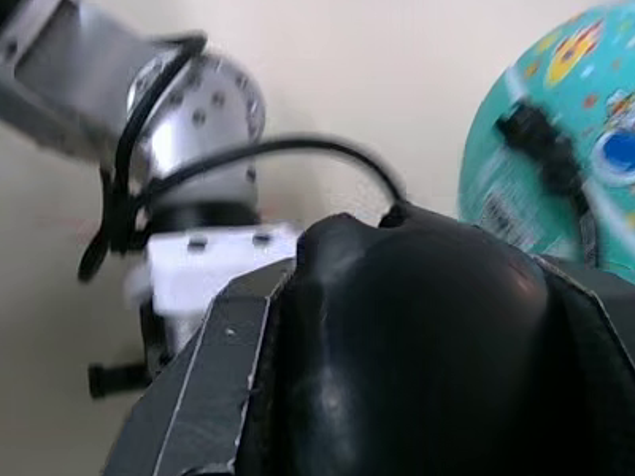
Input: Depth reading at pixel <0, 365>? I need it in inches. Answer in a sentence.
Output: I'd estimate 10.4 inches.
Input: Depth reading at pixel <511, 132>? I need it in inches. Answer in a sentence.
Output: I'd estimate 8.3 inches.
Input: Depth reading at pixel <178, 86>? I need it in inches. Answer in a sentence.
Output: I'd estimate 10.1 inches.
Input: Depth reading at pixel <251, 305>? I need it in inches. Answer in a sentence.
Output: I'd estimate 3.0 inches.
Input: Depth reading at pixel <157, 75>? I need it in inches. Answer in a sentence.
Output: I'd estimate 9.9 inches.
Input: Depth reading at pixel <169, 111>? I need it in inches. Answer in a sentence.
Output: I'd estimate 9.9 inches.
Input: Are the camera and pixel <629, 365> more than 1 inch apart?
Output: Yes.
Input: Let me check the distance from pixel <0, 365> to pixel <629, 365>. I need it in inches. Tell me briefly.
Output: About 10.4 inches apart.
